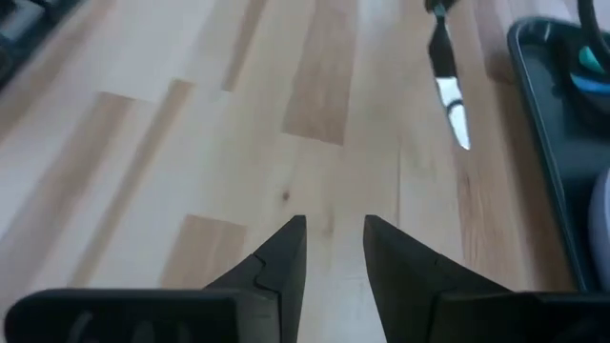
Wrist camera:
Q: Can you estimate how far the surface at (x=487, y=37) is from the surface at (x=399, y=73), in centimetres? Leave out the unit.
A: 13.2
Q: Depth check: which is nearer the camera, the surface at (x=267, y=216) or the surface at (x=399, y=73)?
A: surface at (x=267, y=216)
Q: What depth does the camera see the surface at (x=532, y=45) at, in centimetres? Leave out the unit.
A: 32.1
Q: the depth at the surface at (x=243, y=71), in centimetres? Leave out the unit.
A: 24.1
